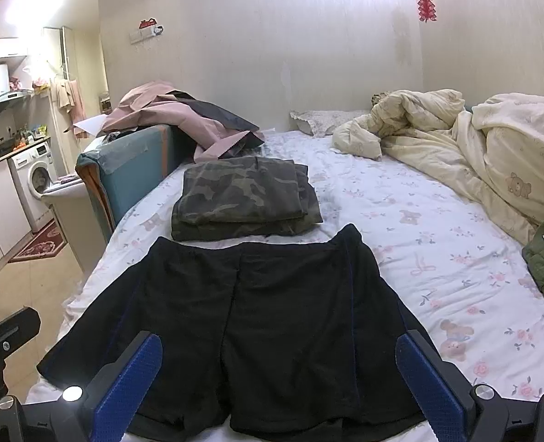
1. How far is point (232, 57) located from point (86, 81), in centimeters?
Approximately 243.8 cm.
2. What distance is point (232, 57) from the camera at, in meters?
The depth is 1.500 m.
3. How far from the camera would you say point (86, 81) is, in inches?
Around 102.7 in.
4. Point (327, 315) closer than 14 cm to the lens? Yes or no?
No
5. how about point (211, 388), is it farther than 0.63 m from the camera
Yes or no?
No
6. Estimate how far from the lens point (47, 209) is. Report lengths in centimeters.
About 220.7 cm.
